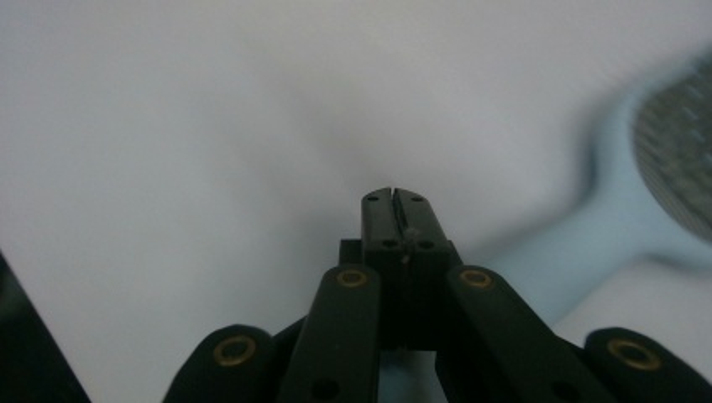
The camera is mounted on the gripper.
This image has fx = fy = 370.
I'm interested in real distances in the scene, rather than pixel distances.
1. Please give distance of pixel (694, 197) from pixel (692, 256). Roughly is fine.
1 inch
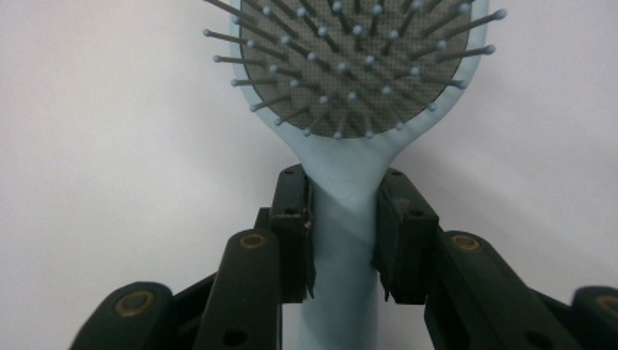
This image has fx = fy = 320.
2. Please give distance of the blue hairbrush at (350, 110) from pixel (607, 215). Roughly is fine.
5 inches
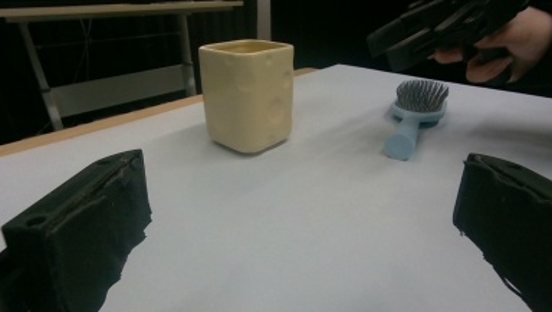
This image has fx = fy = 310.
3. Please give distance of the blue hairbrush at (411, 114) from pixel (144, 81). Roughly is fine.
70 inches
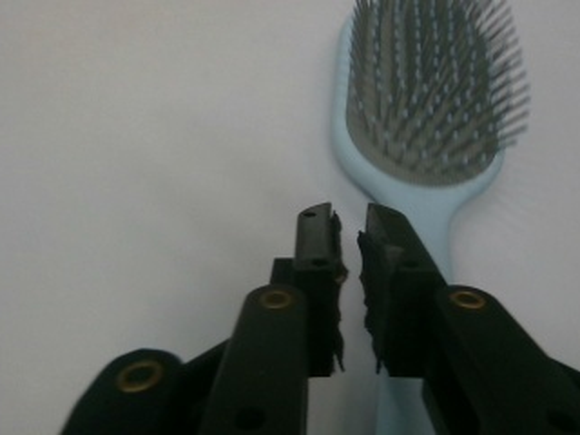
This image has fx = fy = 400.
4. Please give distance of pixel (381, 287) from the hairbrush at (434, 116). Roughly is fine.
4 inches
